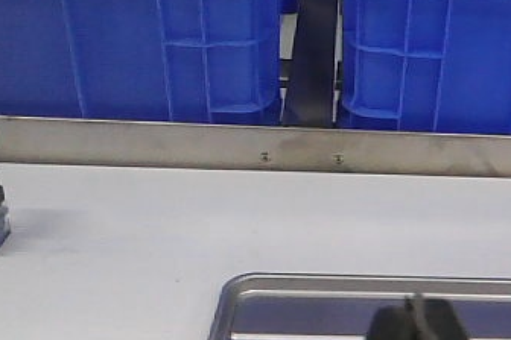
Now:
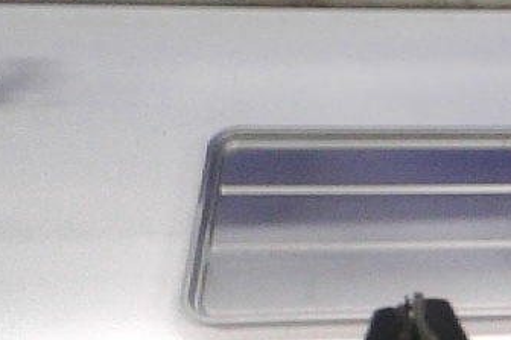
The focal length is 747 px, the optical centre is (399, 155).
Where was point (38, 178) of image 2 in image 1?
[39, 320]
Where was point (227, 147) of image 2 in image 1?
[241, 295]
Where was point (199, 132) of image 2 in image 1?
[214, 280]
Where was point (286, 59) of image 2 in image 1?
[308, 215]
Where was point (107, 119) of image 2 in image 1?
[119, 265]
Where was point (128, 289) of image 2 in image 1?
out of view
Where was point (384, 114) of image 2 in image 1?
[407, 267]
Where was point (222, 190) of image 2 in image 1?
[233, 336]
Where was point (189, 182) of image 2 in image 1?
[199, 328]
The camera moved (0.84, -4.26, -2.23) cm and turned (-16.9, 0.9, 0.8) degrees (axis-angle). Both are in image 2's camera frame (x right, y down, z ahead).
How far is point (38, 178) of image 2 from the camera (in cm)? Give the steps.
Match in image 1: (39, 320)
Lens distortion: small
With the camera's turn undone = (39, 320) rotated by (16.9, -0.9, -0.8) degrees = (33, 102)
Shift in y = 102 - 178 = -76 px
Pixels from centre = 102 - 155 = -53 px
Depth = (focal length × move down - pixels from centre × move ahead) / shift = (747 × (-4.26) - (-53) × (-2.23)) / (-76) = (-3182.22 - 118.19) / (-76) = -3300.41 / (-76) = 43.4 cm
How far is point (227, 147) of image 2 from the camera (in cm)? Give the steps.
Match in image 1: (241, 295)
Lens distortion: small
With the camera's turn undone = (241, 295) rotated by (16.9, -0.9, -0.8) degrees = (231, 75)
Shift in y = 75 - 147 = -72 px
Pixels from centre = 75 - 155 = -80 px
Depth = (focal length × move down - pixels from centre × move ahead) / shift = (747 × (-4.26) - (-80) × (-2.23)) / (-72) = (-3182.22 - 178.4) / (-72) = -3360.62 / (-72) = 46.7 cm
